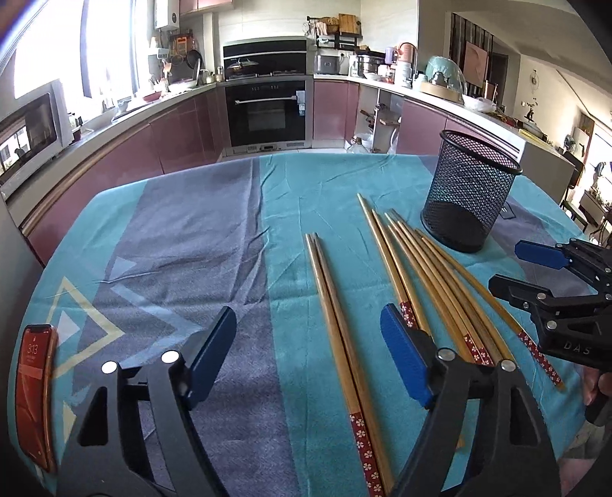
The depth at point 294,345 is twelve centimetres.
In this photo, of point 398,210 and point 420,262, the more distant one is point 398,210.
Comparing point 406,229 and point 192,115, the more distant object is point 192,115.
